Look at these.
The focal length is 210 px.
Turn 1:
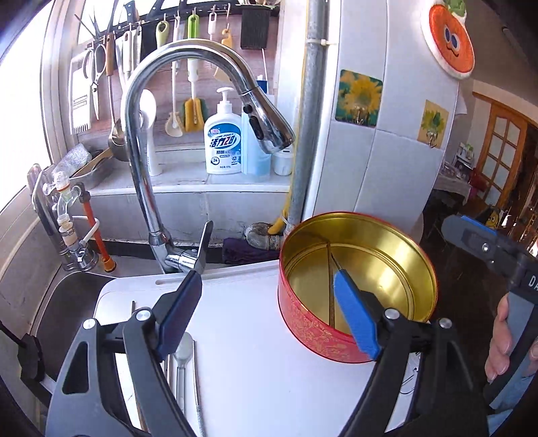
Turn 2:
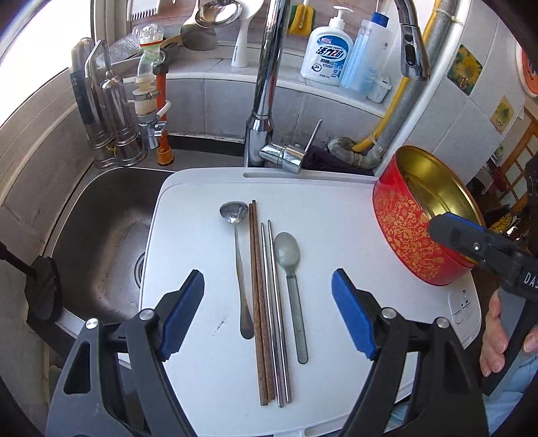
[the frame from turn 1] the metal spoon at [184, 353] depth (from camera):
9.0 inches.
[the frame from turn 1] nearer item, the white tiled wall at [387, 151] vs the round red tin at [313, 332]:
The round red tin.
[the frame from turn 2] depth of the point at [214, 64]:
13.8 inches.
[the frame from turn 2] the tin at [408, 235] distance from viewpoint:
9.5 inches.
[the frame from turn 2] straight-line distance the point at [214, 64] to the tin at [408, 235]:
19.7 inches.
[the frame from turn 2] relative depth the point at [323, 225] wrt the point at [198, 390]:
5.5 inches.
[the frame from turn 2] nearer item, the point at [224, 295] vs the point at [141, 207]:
The point at [224, 295].
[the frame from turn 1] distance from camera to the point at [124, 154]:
17.0 inches.
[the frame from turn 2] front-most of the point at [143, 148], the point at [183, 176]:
The point at [183, 176].
